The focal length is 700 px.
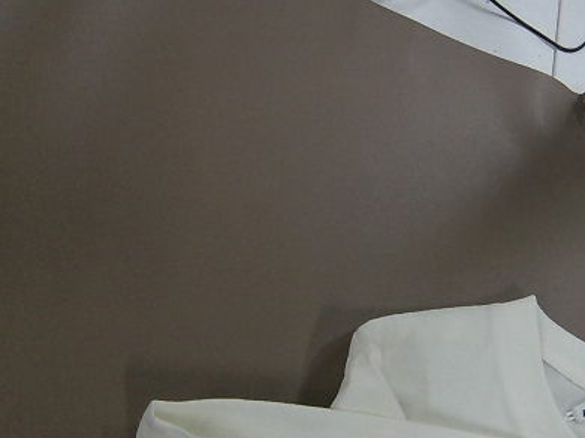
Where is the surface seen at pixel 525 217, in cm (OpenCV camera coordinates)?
(14.0, -0.1, 40.7)

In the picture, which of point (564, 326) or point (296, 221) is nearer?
point (296, 221)

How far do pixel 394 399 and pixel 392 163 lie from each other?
0.432 ft

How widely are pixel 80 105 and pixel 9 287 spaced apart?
0.10 metres

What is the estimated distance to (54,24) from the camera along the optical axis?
0.37m

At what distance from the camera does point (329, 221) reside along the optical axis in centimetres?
36.9

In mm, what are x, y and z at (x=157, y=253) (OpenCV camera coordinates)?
(-63, 16, 337)

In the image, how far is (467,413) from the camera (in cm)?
35.0

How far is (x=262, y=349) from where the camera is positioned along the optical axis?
333 millimetres

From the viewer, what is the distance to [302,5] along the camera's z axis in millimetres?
418

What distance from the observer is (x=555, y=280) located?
1.301ft

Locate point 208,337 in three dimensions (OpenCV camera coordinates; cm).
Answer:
(-3.8, 5.4, 32.9)

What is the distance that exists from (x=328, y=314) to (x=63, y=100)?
6.60 inches

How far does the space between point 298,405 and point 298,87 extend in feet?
0.58

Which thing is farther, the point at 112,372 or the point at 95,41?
the point at 95,41

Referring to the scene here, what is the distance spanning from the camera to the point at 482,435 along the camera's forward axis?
0.35 meters

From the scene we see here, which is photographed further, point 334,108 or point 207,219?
point 334,108

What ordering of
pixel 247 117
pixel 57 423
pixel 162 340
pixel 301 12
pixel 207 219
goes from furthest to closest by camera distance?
pixel 301 12
pixel 247 117
pixel 207 219
pixel 162 340
pixel 57 423

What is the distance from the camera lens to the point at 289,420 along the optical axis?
317 mm

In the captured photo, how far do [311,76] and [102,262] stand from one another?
158mm

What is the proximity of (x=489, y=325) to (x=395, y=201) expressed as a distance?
0.09 m

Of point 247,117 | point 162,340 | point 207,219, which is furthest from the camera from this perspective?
point 247,117

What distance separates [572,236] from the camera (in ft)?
1.35
